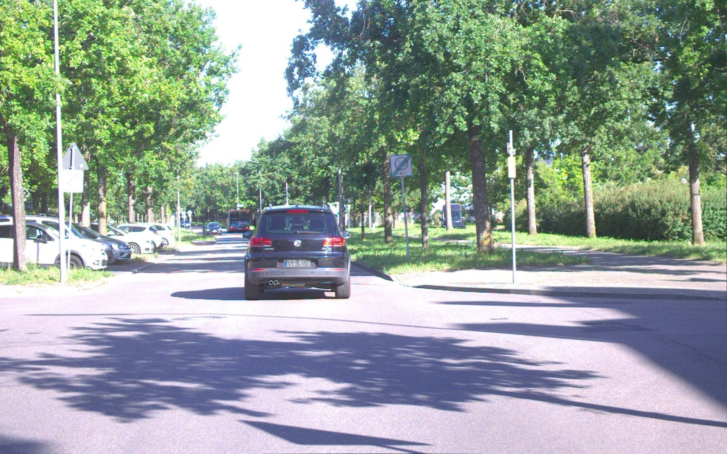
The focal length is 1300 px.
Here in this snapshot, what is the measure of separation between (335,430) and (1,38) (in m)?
23.6

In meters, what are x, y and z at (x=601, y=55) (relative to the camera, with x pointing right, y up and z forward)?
(6.07, 4.19, 32.81)

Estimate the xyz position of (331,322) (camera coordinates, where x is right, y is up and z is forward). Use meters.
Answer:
(-0.38, -1.27, 16.68)

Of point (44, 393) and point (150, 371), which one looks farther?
point (150, 371)

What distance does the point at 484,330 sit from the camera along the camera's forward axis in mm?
15241

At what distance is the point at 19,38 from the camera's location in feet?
98.1

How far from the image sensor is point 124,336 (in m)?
15.5

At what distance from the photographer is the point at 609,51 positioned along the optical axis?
3266 centimetres

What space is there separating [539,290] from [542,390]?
533 inches

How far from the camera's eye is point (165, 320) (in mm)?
17912

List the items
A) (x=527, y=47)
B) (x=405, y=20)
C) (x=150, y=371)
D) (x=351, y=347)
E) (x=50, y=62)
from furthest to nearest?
(x=405, y=20) > (x=50, y=62) > (x=527, y=47) > (x=351, y=347) > (x=150, y=371)

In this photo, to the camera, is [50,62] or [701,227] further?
[701,227]

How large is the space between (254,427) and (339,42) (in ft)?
90.5

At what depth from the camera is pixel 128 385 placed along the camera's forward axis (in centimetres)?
1120

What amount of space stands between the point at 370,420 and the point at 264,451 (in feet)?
4.11

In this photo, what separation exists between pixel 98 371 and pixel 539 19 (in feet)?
82.6

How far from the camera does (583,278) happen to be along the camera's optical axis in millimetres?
26348

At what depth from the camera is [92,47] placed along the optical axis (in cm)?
3287

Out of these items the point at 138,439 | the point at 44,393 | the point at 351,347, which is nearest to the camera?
the point at 138,439

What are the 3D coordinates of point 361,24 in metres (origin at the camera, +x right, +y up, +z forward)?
(0.02, 5.39, 35.53)

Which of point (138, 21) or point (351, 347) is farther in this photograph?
point (138, 21)

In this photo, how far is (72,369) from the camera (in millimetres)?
12381

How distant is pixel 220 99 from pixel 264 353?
37.3 meters
